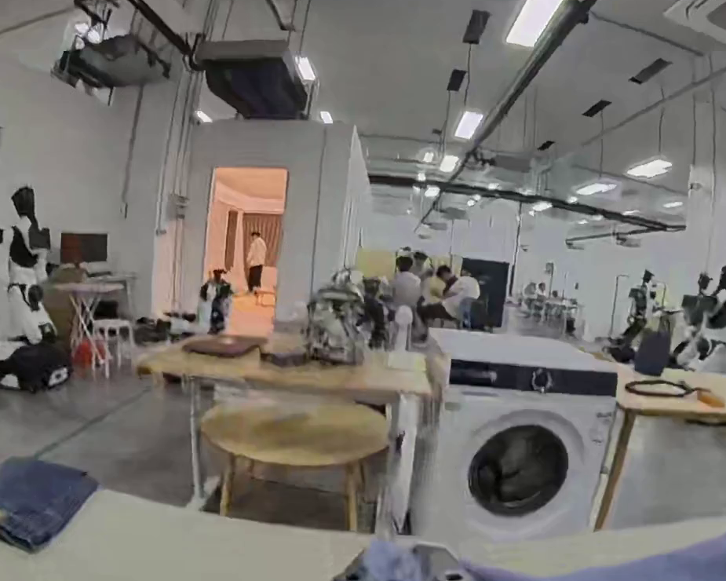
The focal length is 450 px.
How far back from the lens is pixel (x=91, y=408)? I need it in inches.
It's roughly 102.4 in from the lens.

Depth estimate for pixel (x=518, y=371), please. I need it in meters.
It's roughly 1.305 m from the lens.

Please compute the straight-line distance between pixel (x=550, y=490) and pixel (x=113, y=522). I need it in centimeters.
Roughly 131.6 cm in a straight line.

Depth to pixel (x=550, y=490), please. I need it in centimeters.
Close to 132.3 cm.

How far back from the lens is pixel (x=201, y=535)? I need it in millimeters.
732 mm from the camera.

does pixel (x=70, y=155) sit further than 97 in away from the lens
Yes.

